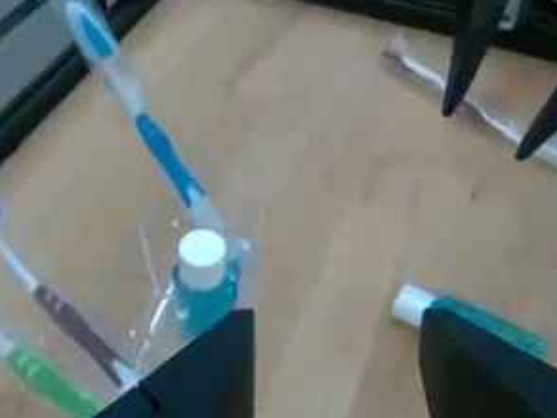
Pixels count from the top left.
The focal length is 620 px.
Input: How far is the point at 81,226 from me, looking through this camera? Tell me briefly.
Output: 421 millimeters from the camera.
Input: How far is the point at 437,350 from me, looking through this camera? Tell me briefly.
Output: 95 millimeters from the camera.
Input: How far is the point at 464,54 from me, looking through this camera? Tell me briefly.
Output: 284 millimeters from the camera.
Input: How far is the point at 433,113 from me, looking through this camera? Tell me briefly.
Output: 503 millimeters from the camera.
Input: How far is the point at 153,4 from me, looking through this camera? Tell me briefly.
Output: 593 millimeters from the camera.
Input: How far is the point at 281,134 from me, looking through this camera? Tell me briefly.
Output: 484 millimeters from the camera.
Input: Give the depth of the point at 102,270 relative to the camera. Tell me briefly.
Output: 398 millimeters.
